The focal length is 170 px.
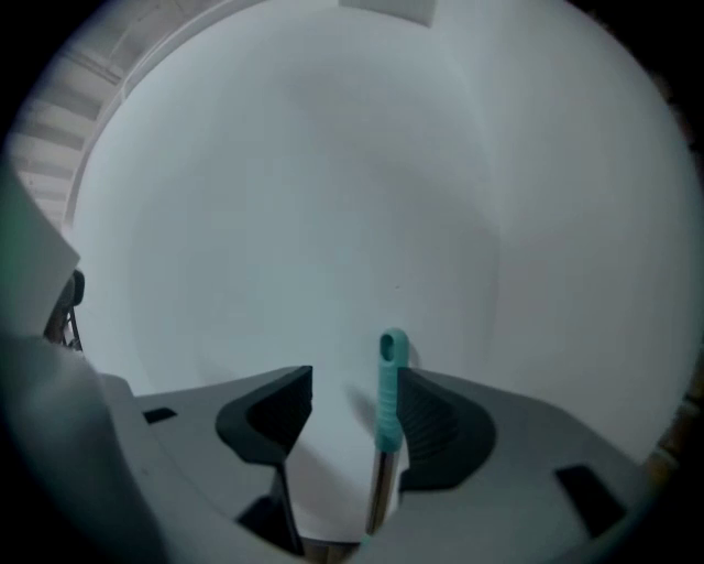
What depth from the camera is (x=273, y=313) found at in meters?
0.130

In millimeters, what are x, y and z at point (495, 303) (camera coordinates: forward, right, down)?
(113, 118, 18)

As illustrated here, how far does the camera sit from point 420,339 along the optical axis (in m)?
0.120

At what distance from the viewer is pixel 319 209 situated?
127 millimetres

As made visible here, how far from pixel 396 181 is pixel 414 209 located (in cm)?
2.8

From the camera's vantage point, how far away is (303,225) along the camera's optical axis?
0.422 feet

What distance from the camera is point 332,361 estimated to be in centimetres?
12.7

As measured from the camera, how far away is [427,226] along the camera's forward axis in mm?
116

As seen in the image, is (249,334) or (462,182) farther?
(249,334)

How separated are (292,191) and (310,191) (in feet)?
0.058

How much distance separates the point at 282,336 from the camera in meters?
0.130

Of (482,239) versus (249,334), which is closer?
(482,239)

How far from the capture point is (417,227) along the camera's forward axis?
0.384 feet

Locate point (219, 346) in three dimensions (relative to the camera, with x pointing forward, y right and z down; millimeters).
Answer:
(141, -141, 68)

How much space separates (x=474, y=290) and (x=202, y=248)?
0.257 m

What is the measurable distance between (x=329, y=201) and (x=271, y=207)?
2.11 inches
